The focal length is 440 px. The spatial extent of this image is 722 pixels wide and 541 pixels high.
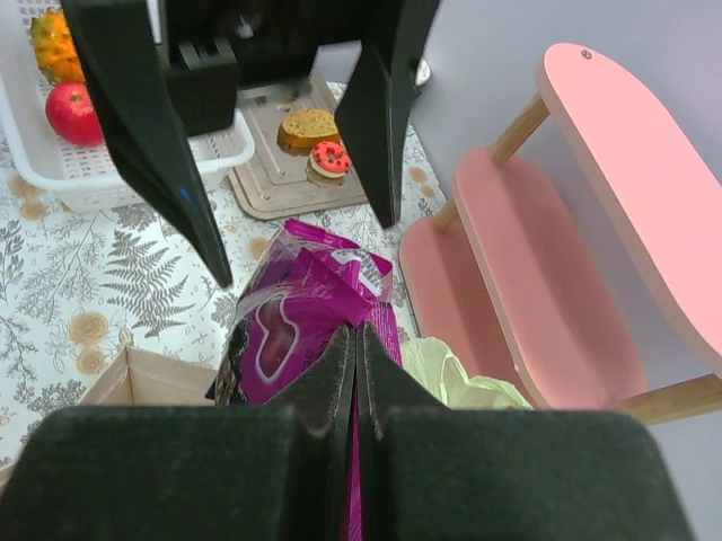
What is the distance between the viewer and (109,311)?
1.716 feet

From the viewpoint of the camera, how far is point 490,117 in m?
0.735

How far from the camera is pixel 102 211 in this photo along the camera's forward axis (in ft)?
1.899

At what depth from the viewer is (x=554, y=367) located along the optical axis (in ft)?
1.549

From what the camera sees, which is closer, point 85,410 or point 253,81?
point 85,410

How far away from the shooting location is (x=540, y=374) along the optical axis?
46.2 cm

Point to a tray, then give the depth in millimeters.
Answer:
(282,197), 694 millimeters

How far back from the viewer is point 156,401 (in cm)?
31.3

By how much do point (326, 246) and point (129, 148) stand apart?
0.091m

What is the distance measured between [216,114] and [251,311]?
0.097 meters

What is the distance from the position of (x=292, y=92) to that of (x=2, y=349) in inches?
17.91

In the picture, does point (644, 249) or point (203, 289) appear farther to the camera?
point (203, 289)

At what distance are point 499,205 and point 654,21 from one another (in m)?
0.267

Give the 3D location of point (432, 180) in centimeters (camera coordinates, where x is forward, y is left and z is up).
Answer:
(84.7, -13.6, 18.1)

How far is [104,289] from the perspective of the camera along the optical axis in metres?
0.533

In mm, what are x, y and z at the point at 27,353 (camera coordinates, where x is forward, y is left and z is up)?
(472, 360, -84)

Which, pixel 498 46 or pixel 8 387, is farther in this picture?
pixel 498 46

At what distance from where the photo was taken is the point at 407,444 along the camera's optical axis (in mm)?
33
